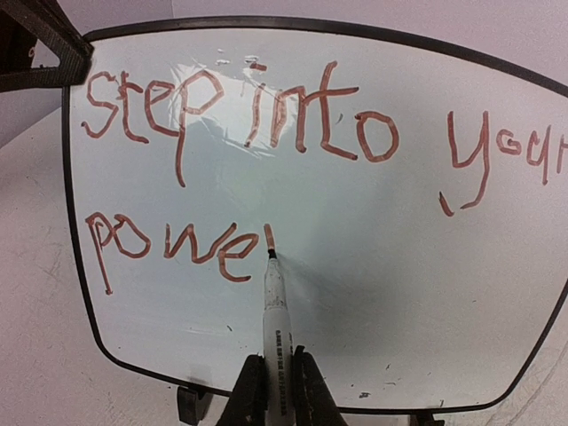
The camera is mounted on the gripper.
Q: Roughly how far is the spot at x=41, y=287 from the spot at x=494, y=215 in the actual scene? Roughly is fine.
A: approx. 0.36 meters
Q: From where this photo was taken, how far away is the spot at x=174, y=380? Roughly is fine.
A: approx. 0.17 meters
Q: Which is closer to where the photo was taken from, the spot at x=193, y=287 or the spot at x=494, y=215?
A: the spot at x=494, y=215
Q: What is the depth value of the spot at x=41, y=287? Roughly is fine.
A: approx. 0.24 meters
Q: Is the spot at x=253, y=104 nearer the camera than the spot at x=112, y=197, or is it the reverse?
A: the spot at x=253, y=104
